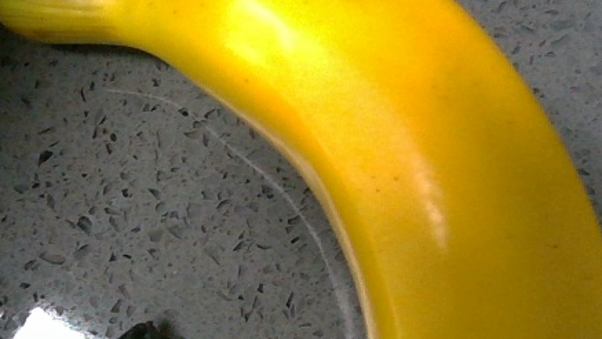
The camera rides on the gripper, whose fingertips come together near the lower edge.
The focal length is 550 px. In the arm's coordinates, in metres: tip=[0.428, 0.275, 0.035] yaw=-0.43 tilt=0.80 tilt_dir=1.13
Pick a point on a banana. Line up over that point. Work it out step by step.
Banana: pixel (433, 160)
Where the gripper would land: (360, 334)
Error right in the image ≈ 0.007 m
Error up in the image ≈ 0.022 m
Image right, in the arm's axes = (cos(yaw), sin(yaw)) = (cos(-0.43), sin(-0.43)) = (0.909, -0.417)
Image up, in the arm's axes = (-sin(yaw), cos(yaw)) = (0.417, 0.909)
Move = error right · image right + error up · image up = 0.007 · (0.909, -0.417) + 0.022 · (0.417, 0.909) = (0.016, 0.017) m
New position = tip + move = (0.428, 0.275) + (0.016, 0.017) = (0.444, 0.292) m
Length of the move = √(0.016² + 0.017²) = 0.023 m
Lined up before the move (within 0.02 m)? 0.023 ≥ 0.02, so no
